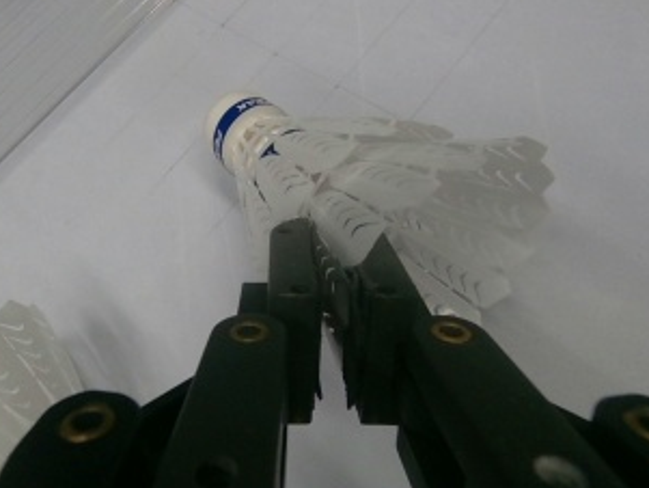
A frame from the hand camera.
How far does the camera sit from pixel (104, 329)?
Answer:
5.9 inches.
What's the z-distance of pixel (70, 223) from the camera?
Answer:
6.5 inches.
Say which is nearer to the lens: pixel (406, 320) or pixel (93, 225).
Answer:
Pixel (406, 320).
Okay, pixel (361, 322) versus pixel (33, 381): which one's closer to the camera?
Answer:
Pixel (361, 322).
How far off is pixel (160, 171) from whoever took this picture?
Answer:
6.7 inches.
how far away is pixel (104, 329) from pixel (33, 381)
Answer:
1.7 inches.
